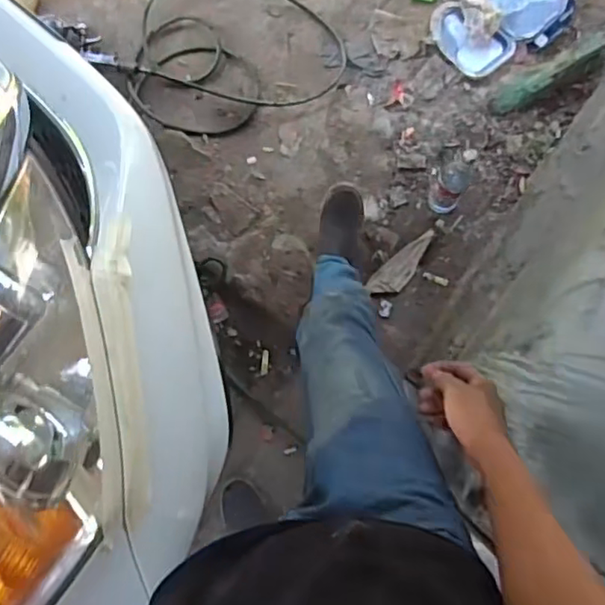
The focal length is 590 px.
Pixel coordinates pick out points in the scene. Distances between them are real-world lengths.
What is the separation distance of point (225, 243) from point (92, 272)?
779 mm

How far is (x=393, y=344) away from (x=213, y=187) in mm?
610

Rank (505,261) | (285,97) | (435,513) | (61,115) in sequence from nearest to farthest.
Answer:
(435,513)
(61,115)
(505,261)
(285,97)

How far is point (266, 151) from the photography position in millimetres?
1553

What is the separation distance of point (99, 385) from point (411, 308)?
97.6 cm

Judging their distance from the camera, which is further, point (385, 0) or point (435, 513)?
point (385, 0)

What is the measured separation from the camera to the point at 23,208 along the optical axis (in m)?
0.74

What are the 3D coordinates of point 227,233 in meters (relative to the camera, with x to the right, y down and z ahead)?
(-0.204, -0.188, 1.507)

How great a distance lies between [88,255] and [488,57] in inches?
51.21

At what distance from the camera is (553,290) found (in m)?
1.06

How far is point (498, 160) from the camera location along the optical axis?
5.089 feet

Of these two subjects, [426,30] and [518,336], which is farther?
[426,30]

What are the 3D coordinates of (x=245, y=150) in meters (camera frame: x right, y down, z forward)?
(-0.162, -0.420, 1.548)

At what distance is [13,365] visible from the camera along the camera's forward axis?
2.270 ft

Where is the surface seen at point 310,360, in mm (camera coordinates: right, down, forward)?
(5, 77, 867)

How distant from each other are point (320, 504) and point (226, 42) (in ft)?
4.33

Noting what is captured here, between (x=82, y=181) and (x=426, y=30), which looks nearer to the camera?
(x=82, y=181)

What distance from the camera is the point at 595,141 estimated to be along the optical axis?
1.32 metres

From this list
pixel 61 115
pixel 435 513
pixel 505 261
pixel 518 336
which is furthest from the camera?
pixel 505 261

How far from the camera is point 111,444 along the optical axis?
0.71 meters

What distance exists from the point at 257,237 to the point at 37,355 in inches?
33.77

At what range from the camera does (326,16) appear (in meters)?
1.59

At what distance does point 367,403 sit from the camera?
0.73 metres
